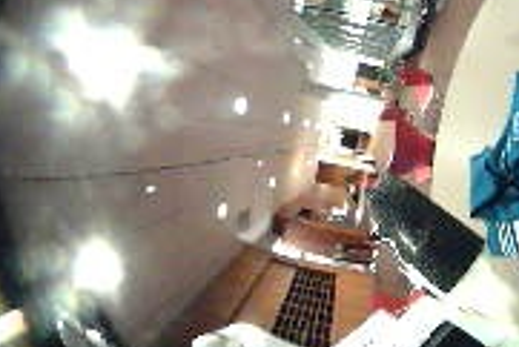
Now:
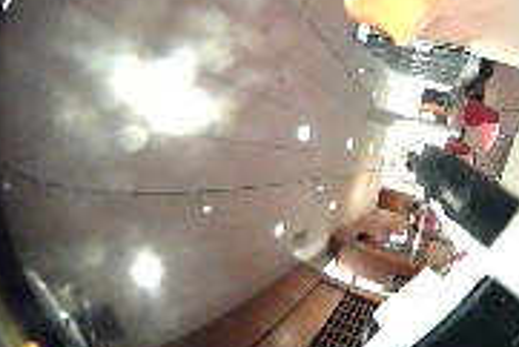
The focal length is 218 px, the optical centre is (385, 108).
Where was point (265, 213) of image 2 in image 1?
[206, 193]
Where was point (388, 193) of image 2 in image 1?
[326, 167]
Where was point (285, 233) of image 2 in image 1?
[228, 214]
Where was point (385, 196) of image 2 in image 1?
[324, 170]
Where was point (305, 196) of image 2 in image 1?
[244, 173]
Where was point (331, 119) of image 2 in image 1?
[267, 93]
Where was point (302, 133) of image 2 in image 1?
[239, 109]
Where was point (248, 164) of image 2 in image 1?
[186, 141]
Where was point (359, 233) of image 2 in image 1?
[302, 209]
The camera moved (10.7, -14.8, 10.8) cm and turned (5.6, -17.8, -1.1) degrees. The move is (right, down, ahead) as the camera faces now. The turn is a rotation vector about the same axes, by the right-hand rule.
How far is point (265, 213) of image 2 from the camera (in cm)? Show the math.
In image 1: (206, 193)
Lens distortion: too large to triangulate
Depth by eye ≈ 298.7 cm
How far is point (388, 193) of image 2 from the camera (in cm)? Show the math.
In image 1: (326, 167)
Lens distortion: small
With the camera's turn undone = (326, 167) rotated by (-5.6, 17.8, 1.1) degrees = (393, 188)
Disparity in x = 393 − 388 = 5 px, too small to triangulate
Depth by eye ≈ 671.2 cm
